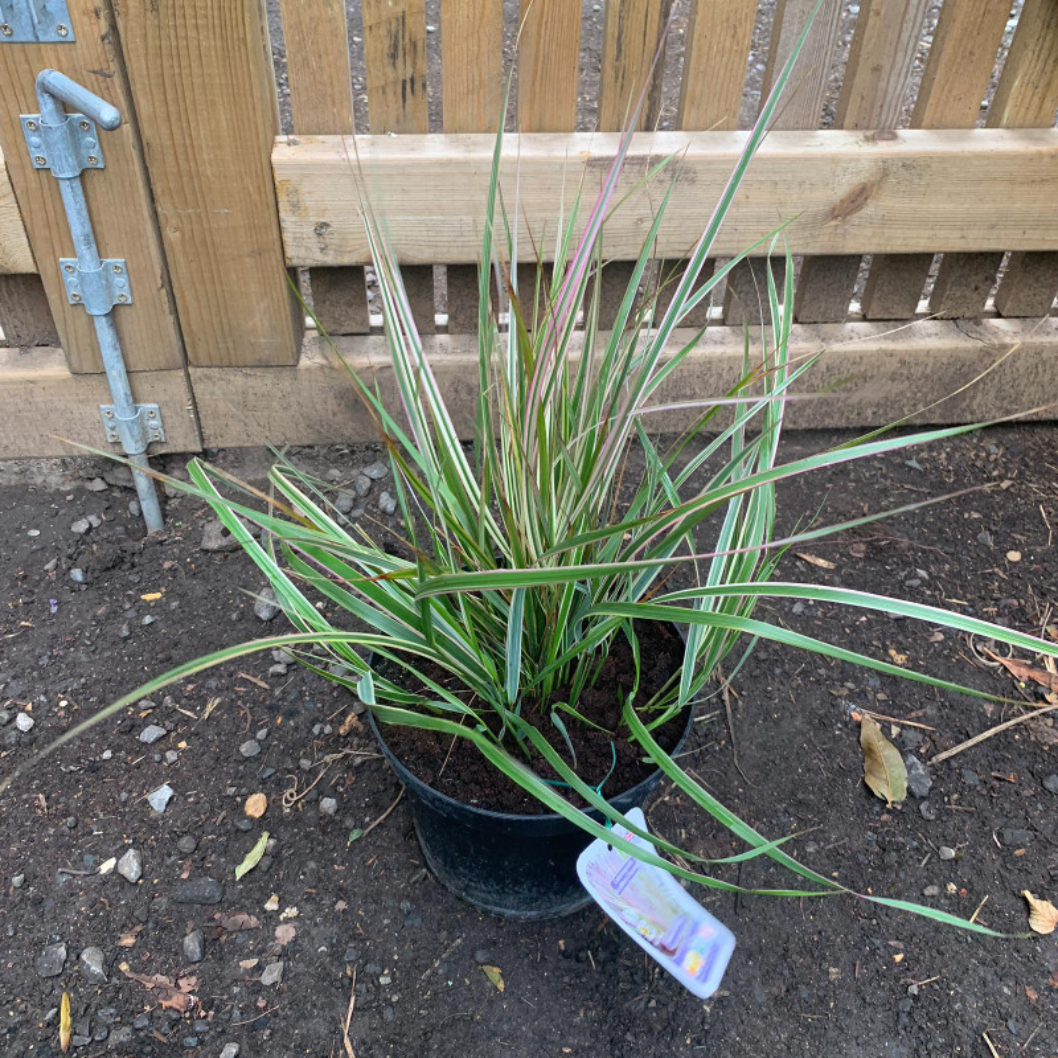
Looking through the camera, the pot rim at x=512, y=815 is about 91.1 centimeters away.
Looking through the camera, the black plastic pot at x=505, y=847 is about 96.4 centimeters away.
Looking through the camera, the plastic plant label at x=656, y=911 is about 91.3 centimeters away.
